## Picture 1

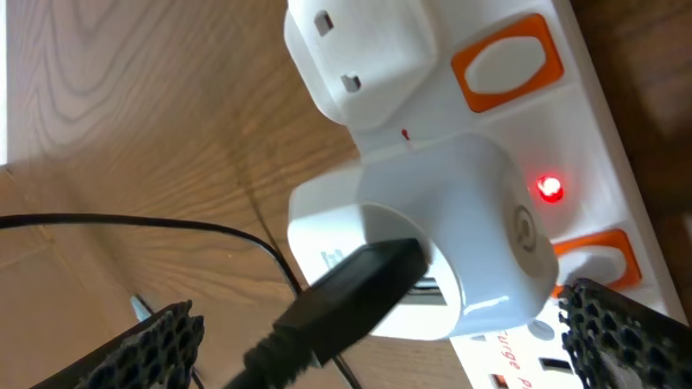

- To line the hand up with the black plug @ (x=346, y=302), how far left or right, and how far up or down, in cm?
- Go 0.3 cm left and 2.8 cm up.
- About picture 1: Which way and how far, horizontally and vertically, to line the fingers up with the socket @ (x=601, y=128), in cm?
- Slide 5.3 cm right and 4.8 cm up.
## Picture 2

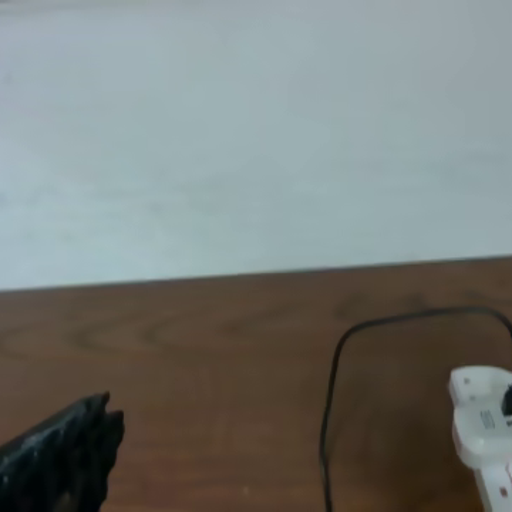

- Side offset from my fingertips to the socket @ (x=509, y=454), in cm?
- Estimate: 14.6 cm right.
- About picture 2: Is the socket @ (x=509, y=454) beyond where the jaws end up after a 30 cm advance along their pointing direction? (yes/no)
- no
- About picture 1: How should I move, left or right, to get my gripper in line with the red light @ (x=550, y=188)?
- Should be right.
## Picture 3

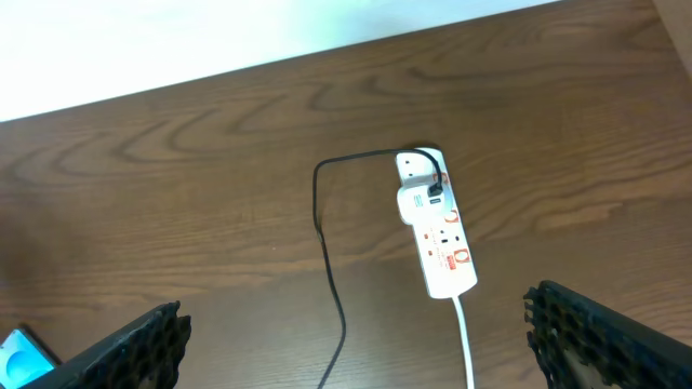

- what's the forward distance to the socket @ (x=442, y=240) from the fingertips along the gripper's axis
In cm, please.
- 32.6 cm ahead.
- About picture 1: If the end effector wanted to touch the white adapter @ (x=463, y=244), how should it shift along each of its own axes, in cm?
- Approximately 1.9 cm right, 3.1 cm up and 1.2 cm back.
